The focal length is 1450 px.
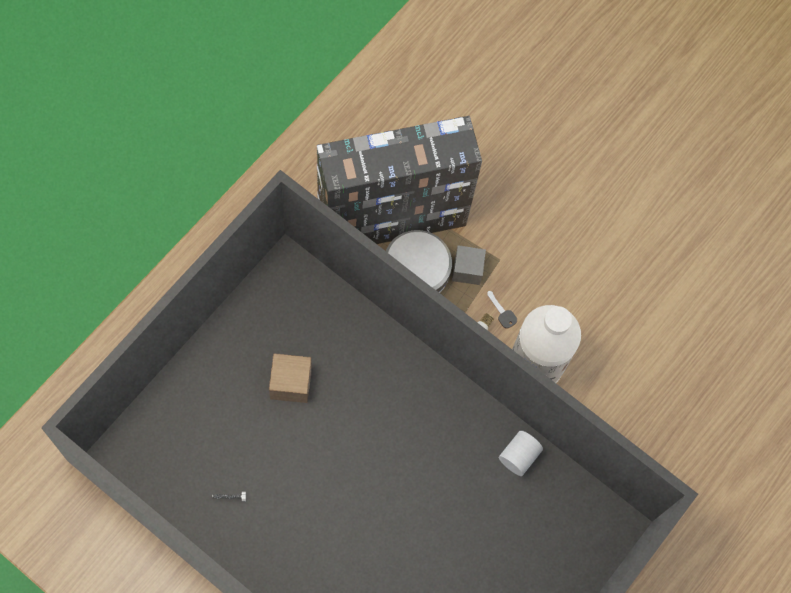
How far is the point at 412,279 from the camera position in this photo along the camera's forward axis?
1.65 m

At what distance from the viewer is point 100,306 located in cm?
261.3

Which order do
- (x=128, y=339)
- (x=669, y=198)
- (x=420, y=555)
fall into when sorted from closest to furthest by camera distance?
(x=128, y=339) < (x=420, y=555) < (x=669, y=198)

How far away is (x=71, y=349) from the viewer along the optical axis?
258.5cm

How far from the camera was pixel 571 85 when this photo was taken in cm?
192.5

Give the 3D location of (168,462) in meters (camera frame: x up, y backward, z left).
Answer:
(-0.200, -1.734, 0.272)

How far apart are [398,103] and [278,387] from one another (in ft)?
1.42

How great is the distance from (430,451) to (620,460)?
0.24 meters

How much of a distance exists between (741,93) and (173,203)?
115.8 centimetres

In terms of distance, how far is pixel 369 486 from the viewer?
68.34 inches

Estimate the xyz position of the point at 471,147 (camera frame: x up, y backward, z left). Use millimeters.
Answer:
(172, -1661, -87)

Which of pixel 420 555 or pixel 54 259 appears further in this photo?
pixel 54 259

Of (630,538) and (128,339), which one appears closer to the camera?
(128,339)

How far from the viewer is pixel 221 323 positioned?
1793 mm

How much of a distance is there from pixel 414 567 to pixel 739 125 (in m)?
0.73

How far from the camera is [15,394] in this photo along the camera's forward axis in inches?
100.53

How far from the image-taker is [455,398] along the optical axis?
177.6cm
